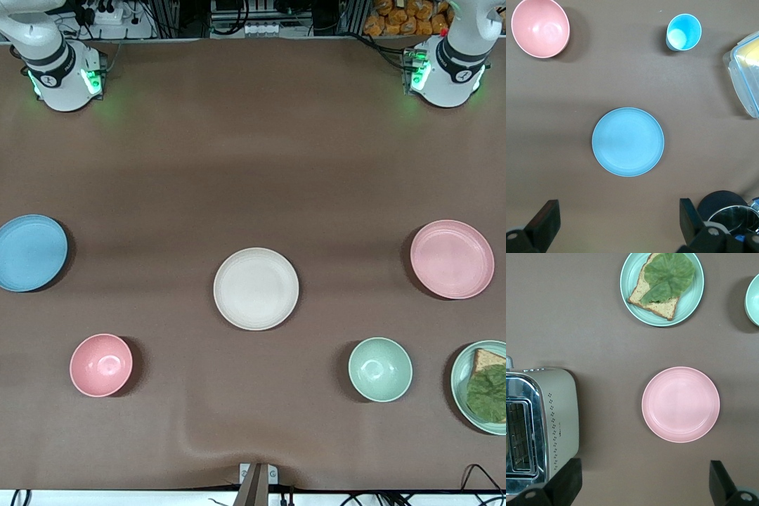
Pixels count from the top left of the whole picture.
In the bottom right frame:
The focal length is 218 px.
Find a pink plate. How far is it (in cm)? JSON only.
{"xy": [680, 404], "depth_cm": 57.4}
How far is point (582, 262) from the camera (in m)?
0.53
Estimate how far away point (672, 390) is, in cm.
57.0
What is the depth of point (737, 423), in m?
0.58
